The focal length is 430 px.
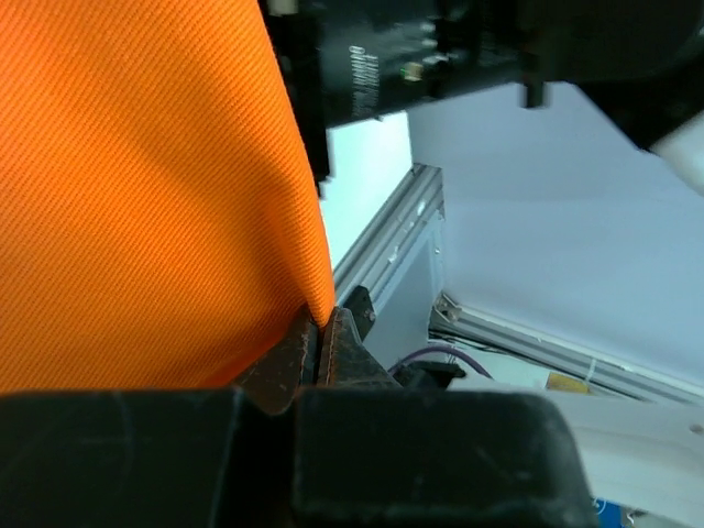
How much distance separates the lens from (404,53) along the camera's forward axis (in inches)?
6.47

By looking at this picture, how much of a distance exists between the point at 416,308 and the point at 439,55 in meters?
0.490

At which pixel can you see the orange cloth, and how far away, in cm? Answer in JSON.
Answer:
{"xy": [144, 187], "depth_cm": 11.3}

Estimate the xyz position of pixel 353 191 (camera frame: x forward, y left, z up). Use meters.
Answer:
(0.390, -0.009, 0.069)

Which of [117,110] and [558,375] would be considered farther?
[558,375]

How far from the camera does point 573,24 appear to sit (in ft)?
0.447

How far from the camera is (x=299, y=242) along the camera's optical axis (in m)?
0.120

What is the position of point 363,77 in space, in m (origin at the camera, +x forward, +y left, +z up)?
(0.163, -0.008, 0.072)

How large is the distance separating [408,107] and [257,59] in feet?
0.331

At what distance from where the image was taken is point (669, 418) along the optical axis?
0.249 meters

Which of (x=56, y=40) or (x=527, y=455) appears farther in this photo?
(x=56, y=40)

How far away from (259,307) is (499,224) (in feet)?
1.579

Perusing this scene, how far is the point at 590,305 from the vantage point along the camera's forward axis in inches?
22.31

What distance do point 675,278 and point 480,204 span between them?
22.6 centimetres

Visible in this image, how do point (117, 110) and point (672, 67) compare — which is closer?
point (117, 110)

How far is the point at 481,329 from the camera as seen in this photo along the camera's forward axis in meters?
0.707

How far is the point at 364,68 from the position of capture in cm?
16.1

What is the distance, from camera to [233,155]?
0.362 ft
